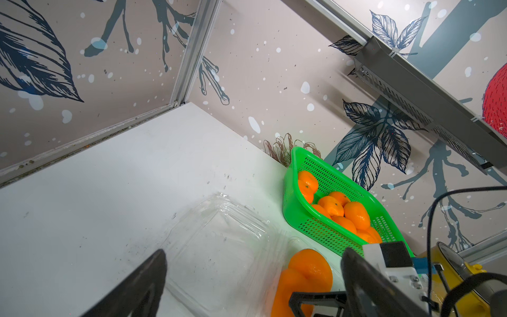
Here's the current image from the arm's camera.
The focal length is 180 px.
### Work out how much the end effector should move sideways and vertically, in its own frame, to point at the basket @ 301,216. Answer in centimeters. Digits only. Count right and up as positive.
[11.3, -21.0]

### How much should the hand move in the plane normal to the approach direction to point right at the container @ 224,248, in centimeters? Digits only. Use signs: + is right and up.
[-4.9, -19.1]

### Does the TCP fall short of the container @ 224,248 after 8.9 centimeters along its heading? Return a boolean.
True

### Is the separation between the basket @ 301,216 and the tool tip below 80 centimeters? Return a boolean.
True

